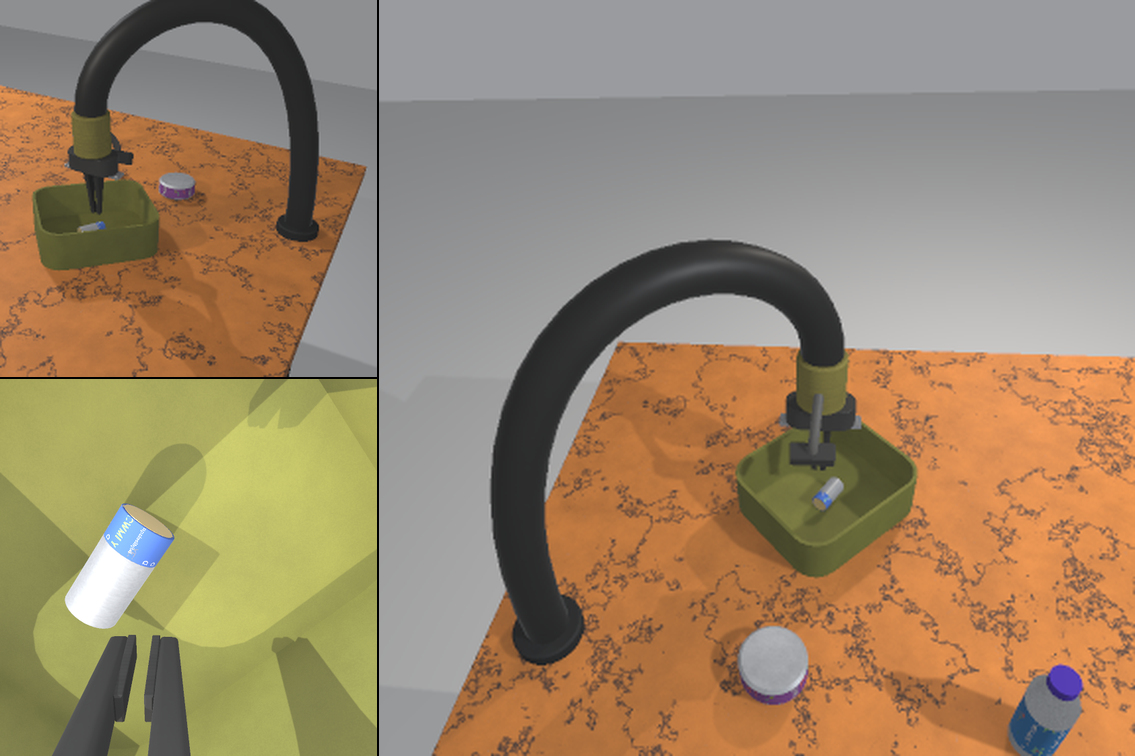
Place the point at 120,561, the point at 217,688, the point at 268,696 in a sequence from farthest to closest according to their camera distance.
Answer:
the point at 217,688
the point at 268,696
the point at 120,561

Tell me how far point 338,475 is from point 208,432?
61 millimetres

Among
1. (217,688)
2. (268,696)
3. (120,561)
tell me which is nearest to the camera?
(120,561)

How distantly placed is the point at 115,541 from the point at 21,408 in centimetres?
6.8

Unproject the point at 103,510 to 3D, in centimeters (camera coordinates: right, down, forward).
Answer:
(-3.9, -2.6, 14.5)

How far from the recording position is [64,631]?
16.6 centimetres

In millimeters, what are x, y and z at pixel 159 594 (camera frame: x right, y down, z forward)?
(-14, 14, 161)

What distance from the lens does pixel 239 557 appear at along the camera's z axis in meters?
0.155

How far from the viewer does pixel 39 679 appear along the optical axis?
0.577 ft

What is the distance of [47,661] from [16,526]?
74mm

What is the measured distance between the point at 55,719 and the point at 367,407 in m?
0.216

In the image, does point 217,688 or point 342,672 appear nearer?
point 342,672

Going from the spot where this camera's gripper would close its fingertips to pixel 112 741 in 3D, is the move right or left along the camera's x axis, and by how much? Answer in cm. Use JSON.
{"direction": "left", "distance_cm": 3.3}

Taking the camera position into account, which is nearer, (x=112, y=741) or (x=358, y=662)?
(x=358, y=662)

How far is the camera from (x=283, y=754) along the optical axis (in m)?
0.128

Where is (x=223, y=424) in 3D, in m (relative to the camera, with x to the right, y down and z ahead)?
(0.015, -0.060, 0.134)

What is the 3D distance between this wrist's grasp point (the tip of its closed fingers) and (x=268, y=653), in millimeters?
98

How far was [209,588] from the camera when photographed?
6.31 inches

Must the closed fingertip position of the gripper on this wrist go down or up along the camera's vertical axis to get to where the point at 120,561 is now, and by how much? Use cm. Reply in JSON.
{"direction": "up", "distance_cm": 2.7}

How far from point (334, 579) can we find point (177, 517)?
8.5cm

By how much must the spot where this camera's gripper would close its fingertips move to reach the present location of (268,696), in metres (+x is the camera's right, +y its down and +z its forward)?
(0.053, 0.039, 0.057)

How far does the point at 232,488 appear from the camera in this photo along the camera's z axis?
14.4cm

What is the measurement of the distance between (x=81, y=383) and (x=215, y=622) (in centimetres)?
12.3

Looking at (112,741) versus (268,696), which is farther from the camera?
(112,741)

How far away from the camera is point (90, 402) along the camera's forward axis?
0.427ft

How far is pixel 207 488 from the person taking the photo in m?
0.143

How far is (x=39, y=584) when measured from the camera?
0.157m
